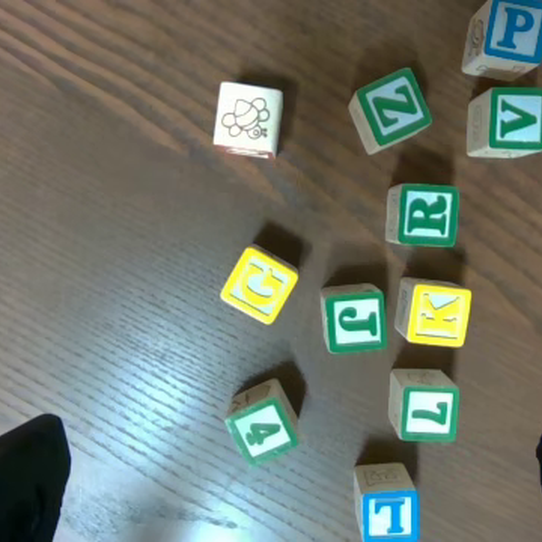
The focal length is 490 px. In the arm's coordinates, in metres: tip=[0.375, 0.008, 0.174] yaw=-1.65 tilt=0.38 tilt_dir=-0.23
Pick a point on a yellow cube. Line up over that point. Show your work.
Yellow cube: pixel (261, 283)
Spot straight below the gripper: (280, 314)
Offset right in the image ≈ -0.009 m
Offset up in the image ≈ 0.015 m
Image right, in the arm's axes = (cos(yaw), sin(yaw)) = (cos(-1.65), sin(-1.65)) = (-0.079, -0.997)
Image up, in the arm's axes = (-sin(yaw), cos(yaw)) = (0.997, -0.079)
Move = offset right * image right + offset up * image up = -0.009 * (-0.079, -0.997) + 0.015 * (0.997, -0.079) = (0.016, 0.008) m
Target = tip + move = (0.375, 0.008) + (0.016, 0.008) = (0.391, 0.016) m
Length of the move = sqrt(0.016^2 + 0.008^2) = 0.018 m
Lined up to begin with (within 0.02 m)? 0.018 < 0.02, so yes
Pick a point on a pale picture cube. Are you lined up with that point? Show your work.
Pale picture cube: pixel (252, 104)
Spot straight below the gripper: (280, 314)
Offset right in the image ≈ -0.014 m
Offset up in the image ≈ 0.102 m
Image right, in the arm's axes = (cos(yaw), sin(yaw)) = (cos(-1.65), sin(-1.65)) = (-0.079, -0.997)
Image up, in the arm's axes = (-sin(yaw), cos(yaw)) = (0.997, -0.079)
Move = offset right * image right + offset up * image up = -0.014 * (-0.079, -0.997) + 0.102 * (0.997, -0.079) = (0.103, 0.006) m
Target = tip + move = (0.375, 0.008) + (0.103, 0.006) = (0.478, 0.014) m
Length of the move = sqrt(0.103^2 + 0.006^2) = 0.103 m
Lined up (within 0.02 m)? 0.103 >= 0.02, so no
